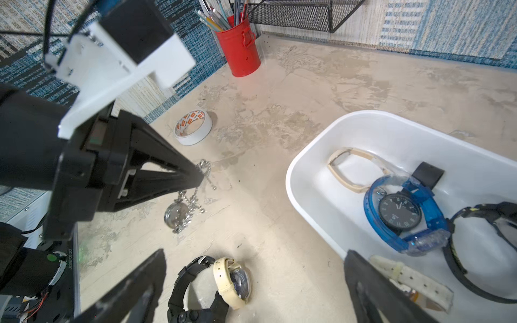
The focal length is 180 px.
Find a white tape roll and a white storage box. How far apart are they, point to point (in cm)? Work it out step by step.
White tape roll: at (192, 138), depth ~ 41.3 cm
White storage box: at (404, 145), depth ~ 23.1 cm
Gap in the image plane ~ 33.4 cm
Depth gap = 41.3 - 23.1 = 18.2 cm
Straight-line distance = sqrt(gap in the image plane**2 + depth gap**2) = sqrt(33.4**2 + 18.2**2) = 38.0 cm
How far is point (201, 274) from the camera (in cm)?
25.8
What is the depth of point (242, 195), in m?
0.31
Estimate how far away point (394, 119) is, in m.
0.22
